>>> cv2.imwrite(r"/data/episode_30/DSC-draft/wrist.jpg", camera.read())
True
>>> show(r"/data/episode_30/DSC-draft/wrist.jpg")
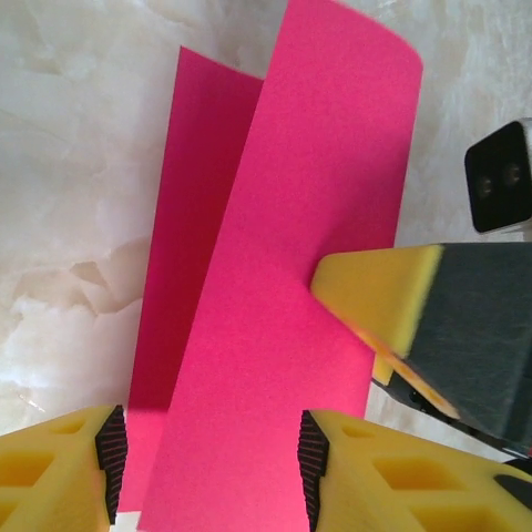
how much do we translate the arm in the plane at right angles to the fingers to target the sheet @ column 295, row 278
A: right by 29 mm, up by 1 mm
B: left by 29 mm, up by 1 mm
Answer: A
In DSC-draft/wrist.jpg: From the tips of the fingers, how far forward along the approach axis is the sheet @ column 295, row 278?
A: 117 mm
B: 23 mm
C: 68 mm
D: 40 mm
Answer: C
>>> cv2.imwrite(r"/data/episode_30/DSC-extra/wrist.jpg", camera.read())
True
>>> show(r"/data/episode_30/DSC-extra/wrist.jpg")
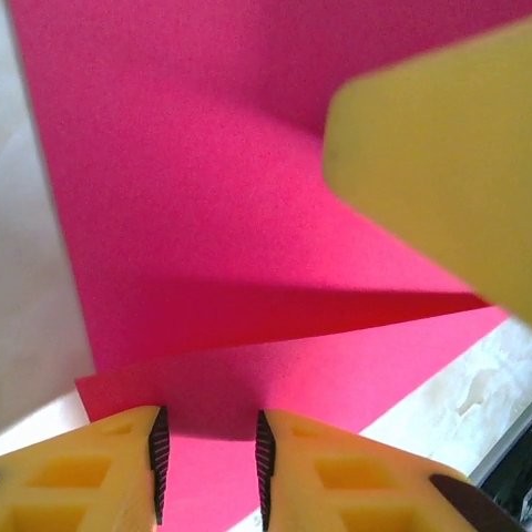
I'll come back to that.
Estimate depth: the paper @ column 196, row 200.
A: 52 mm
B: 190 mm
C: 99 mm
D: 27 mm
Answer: C
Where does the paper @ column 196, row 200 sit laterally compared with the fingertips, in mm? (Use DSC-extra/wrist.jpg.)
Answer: left by 4 mm
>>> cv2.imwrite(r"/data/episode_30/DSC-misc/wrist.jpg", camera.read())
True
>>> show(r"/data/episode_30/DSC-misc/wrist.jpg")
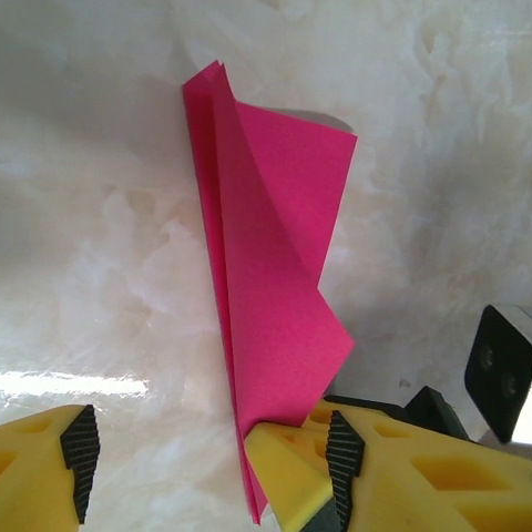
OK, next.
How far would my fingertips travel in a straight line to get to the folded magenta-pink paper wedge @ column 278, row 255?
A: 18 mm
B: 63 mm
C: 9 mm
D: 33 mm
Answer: B
